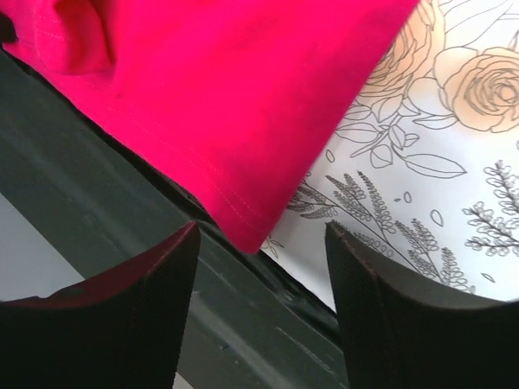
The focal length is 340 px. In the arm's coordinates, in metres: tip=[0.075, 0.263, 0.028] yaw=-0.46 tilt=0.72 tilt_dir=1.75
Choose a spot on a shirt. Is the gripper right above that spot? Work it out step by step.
Shirt: pixel (231, 71)
Spot straight below the gripper: (270, 222)
Offset right in the picture ≈ -0.018 m
Offset up in the picture ≈ 0.066 m
Picture right, in the arm's axes = (cos(yaw), sin(yaw)) = (cos(-0.46), sin(-0.46)) = (0.896, -0.444)
Picture up, in the arm's axes = (-sin(yaw), cos(yaw)) = (0.444, 0.896)
Move = offset right × picture right + offset up × picture up = -0.018 × (0.896, -0.444) + 0.066 × (0.444, 0.896) = (0.013, 0.067) m
Target = tip + move = (0.075, 0.263) + (0.013, 0.067) = (0.088, 0.330) m
Distance to move = √(0.013² + 0.067²) = 0.068 m
Lined up (within 0.02 m)? 0.068 ≥ 0.02, so no
